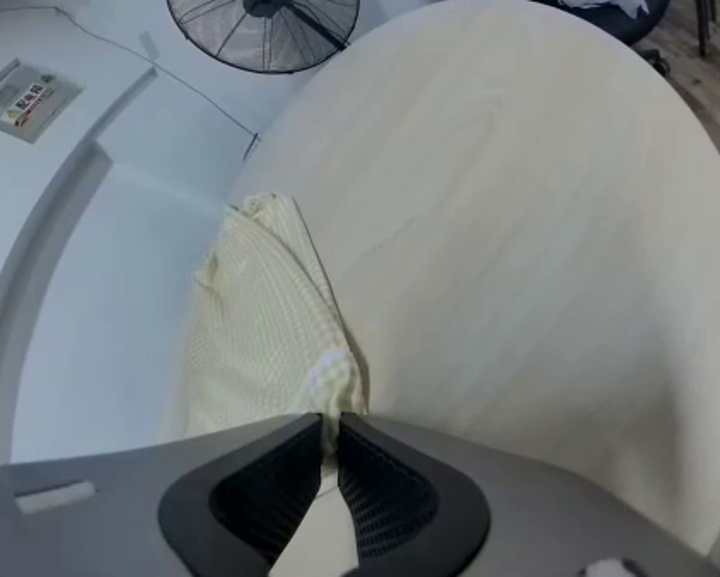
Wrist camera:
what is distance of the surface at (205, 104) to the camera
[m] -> approximately 1.153 meters
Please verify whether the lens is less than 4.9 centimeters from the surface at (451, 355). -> nope
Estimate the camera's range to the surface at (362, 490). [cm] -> approximately 8.0 centimeters
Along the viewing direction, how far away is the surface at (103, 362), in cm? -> approximately 74.0 centimeters
